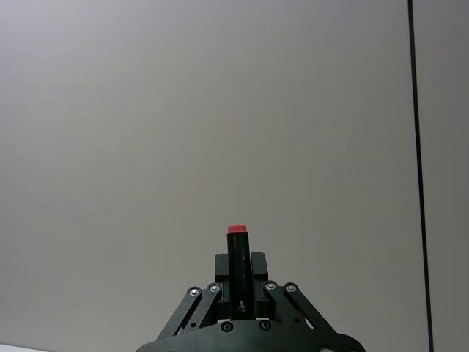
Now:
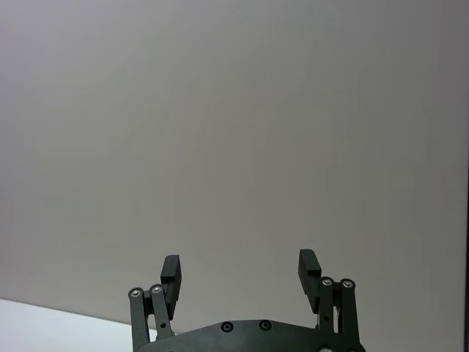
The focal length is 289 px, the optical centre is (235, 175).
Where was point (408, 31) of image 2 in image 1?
[360, 100]
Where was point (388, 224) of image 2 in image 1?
[356, 263]
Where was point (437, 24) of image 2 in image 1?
[382, 95]
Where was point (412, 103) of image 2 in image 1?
[368, 160]
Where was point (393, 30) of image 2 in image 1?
[348, 99]
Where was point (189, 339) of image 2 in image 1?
on the gripper
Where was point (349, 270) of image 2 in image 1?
[325, 305]
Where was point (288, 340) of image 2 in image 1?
on the gripper
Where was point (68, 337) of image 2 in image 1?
out of view
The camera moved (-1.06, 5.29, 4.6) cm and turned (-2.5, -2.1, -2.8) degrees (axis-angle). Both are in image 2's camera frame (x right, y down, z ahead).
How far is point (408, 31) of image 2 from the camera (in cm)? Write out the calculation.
Same point in image 1: (360, 100)
Lens distortion: small
Corrected for the turn = (360, 100) rotated by (2.5, 2.1, 2.8) degrees = (378, 92)
Disparity in y = 92 - 31 = 61 px
Pixels from centre = 92 - 175 = -83 px
Depth = (focal length · move down - pixels from centre · move ahead) / disparity = (289 · 5.29 - (-83) · 4.6) / 61 = (1528.81 - (-381.8)) / 61 = 1910.61 / 61 = 31.3 cm
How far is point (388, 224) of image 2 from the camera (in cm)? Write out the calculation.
Same point in image 1: (356, 263)
Lens distortion: small
Corrected for the turn = (356, 263) rotated by (2.5, 2.1, 2.8) degrees = (363, 257)
Disparity in y = 257 - 224 = 33 px
Pixels from centre = 257 - 175 = 82 px
Depth = (focal length · move down - pixels from centre · move ahead) / disparity = (289 · 5.29 - 82 · 4.6) / 33 = (1528.81 - 377.2) / 33 = 1151.61 / 33 = 34.9 cm
